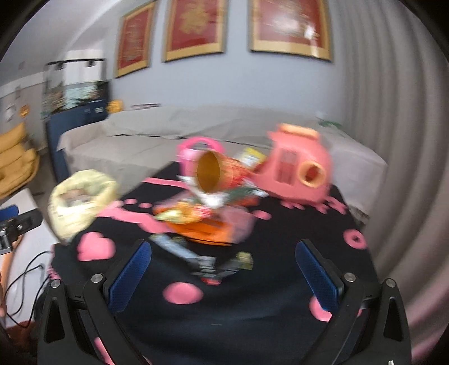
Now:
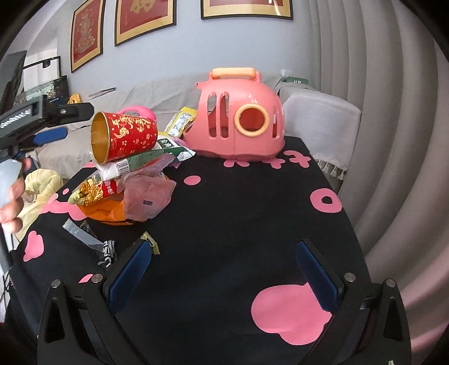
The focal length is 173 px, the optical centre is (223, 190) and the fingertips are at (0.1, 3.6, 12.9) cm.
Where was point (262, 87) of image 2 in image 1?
[319, 147]
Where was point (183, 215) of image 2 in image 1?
[262, 242]
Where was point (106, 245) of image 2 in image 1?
[208, 260]
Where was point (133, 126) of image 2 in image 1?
[234, 168]
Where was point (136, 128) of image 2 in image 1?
[235, 170]
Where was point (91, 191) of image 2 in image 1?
[191, 213]
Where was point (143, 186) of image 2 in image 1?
[236, 216]
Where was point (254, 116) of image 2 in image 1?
[313, 171]
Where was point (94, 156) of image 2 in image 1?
[193, 184]
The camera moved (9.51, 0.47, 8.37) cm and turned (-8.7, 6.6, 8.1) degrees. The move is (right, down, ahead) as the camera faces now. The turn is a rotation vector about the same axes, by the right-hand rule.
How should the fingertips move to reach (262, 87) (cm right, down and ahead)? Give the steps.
Match in image 1: (319, 147)
Lens distortion: too large to triangulate
Depth ≈ 26.4 cm
Right of the camera ≈ 7.0 cm
Down from the camera ≈ -18.4 cm
From the fingertips = (right, down, depth) − fingertips = (7.0, -18.4, 26.4) − (0.1, 3.6, 12.9) = (6.9, -22.0, 13.5) cm
If I closed now, would that point be between the fingertips? no
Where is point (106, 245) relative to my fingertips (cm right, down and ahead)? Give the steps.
Match in image 1: (208, 260)
Lens distortion: too large to triangulate
Depth ≈ 16.1 cm
Right of the camera ≈ -13.7 cm
Down from the camera ≈ 6.4 cm
From the fingertips = (right, down, depth) − fingertips = (-13.7, 6.4, 16.1) − (0.1, 3.6, 12.9) = (-13.8, 2.8, 3.2) cm
If I closed now, would that point be between the fingertips? no
